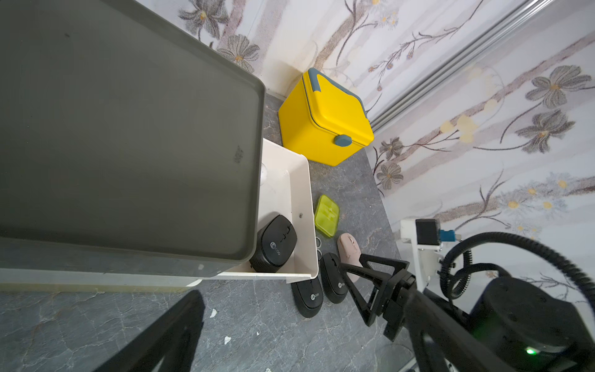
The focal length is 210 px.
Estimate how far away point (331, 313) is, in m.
0.44
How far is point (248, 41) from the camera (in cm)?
52.6
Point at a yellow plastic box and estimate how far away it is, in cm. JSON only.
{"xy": [323, 120], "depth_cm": 45.9}
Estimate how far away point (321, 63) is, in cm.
63.2
